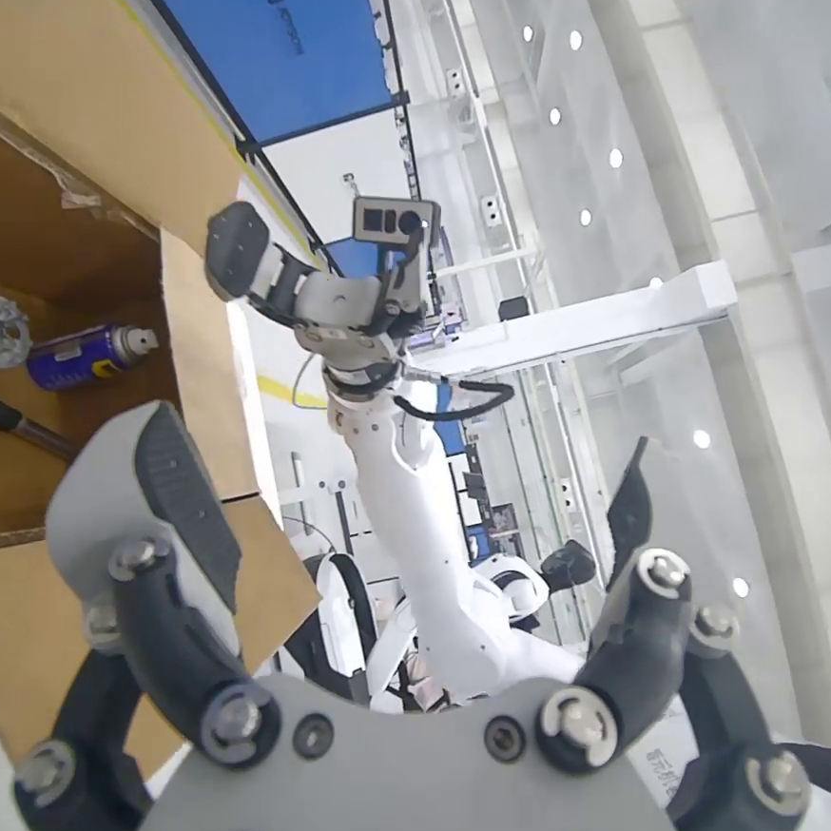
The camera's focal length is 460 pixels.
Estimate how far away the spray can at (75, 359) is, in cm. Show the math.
Real size ≈ 11.9 cm
Edge pixels: (30, 373), (156, 335)
Apparent size = √((156 − 30)² + (373 − 335)²) = 132 px
Distance = focal length × real size / apparent size = 460 × 11.9 / 132 = 41.5 cm
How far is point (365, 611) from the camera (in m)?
2.216
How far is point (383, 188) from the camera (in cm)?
360.4
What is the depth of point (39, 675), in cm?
17.7
